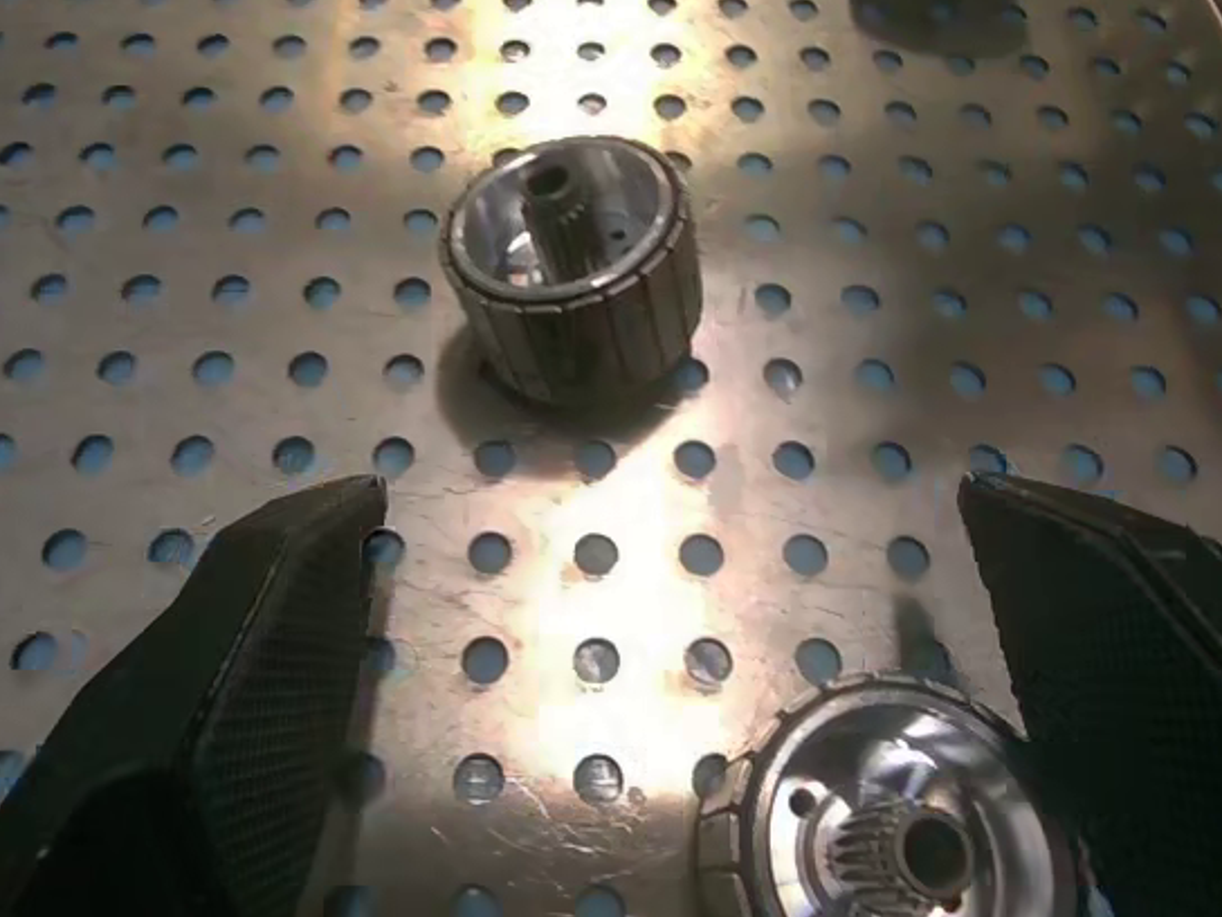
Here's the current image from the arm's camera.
How much jaw opening does the silvery-grey short metal roller at 567,248 require? Tell me briefly.
Answer:
About 3.3 cm across.
Compute the depth of the silvery-grey short metal roller at 567,248 in camera coordinates. Tell me briefly.
Answer:
I'd estimate 12.0 cm.
